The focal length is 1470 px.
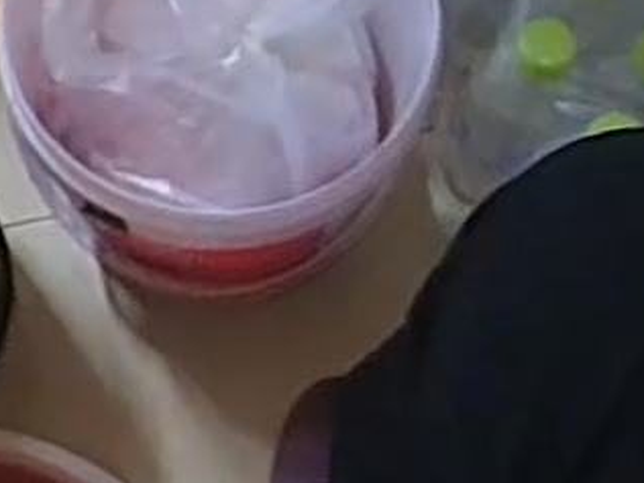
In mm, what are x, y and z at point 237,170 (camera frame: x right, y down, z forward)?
(-47, -40, 824)

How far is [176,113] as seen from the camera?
818 millimetres

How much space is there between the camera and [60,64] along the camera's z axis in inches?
32.48

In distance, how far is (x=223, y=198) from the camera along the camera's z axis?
2.729 feet

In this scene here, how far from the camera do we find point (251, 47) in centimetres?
81.7

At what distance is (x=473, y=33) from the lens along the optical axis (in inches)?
36.27

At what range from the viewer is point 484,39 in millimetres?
907

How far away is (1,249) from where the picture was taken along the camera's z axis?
3.146 ft

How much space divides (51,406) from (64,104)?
0.223 m

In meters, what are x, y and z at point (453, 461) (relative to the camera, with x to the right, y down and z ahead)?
(0.055, 0.092, 0.631)

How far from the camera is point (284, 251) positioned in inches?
33.87

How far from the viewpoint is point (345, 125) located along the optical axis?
83.0 cm

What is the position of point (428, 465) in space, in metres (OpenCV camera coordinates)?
(0.046, 0.098, 0.654)

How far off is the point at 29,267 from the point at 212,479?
0.603 feet

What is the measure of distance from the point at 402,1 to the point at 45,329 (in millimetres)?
320
